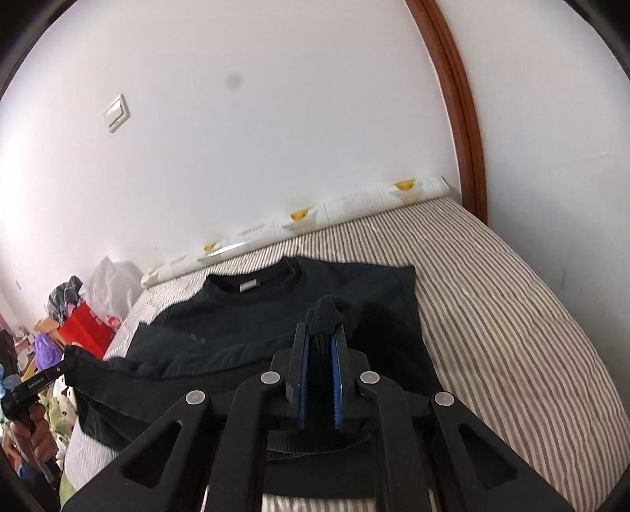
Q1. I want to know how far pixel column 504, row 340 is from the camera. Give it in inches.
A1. around 7.9 inches

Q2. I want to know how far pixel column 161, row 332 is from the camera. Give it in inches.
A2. around 14.6 inches

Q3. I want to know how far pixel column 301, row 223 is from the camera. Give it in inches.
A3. around 21.1 inches

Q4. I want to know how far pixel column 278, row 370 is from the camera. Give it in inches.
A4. around 3.3 inches

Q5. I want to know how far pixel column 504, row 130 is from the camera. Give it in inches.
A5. around 12.5 inches

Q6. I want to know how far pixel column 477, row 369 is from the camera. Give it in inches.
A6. around 7.6 inches

